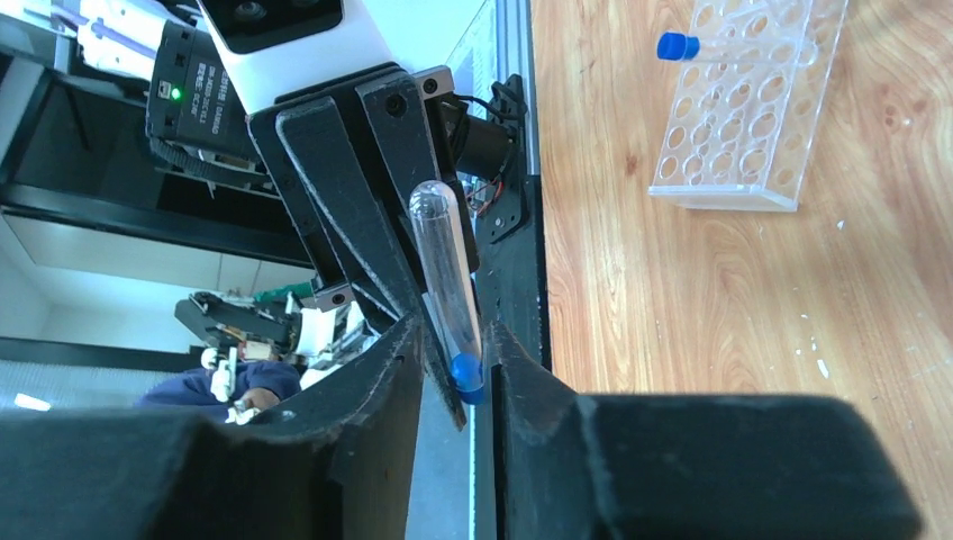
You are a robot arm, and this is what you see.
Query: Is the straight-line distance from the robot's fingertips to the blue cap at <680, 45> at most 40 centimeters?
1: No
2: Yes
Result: 2
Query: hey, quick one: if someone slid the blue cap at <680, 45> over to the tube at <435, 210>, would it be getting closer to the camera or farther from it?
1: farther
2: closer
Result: 2
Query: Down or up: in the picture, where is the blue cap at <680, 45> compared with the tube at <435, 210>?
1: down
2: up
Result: 2
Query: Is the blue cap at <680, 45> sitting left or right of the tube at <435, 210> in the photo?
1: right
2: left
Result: 1
